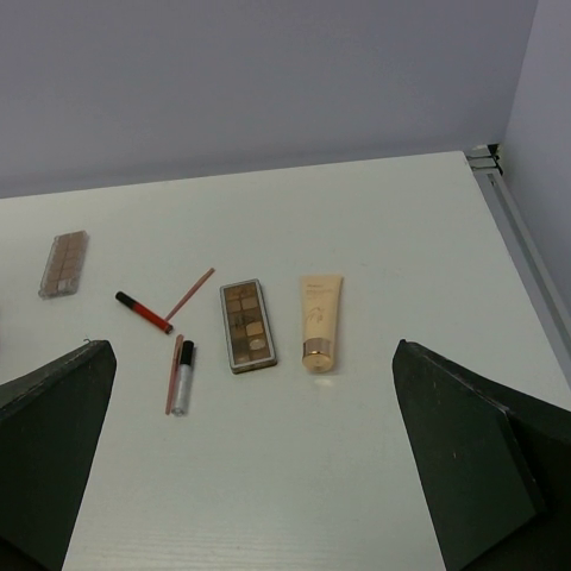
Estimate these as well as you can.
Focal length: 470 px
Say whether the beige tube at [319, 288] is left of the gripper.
no
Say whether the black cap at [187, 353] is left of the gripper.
yes
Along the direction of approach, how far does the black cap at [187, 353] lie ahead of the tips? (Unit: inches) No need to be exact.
about 8 in
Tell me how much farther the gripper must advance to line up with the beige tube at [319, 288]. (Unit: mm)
about 285 mm
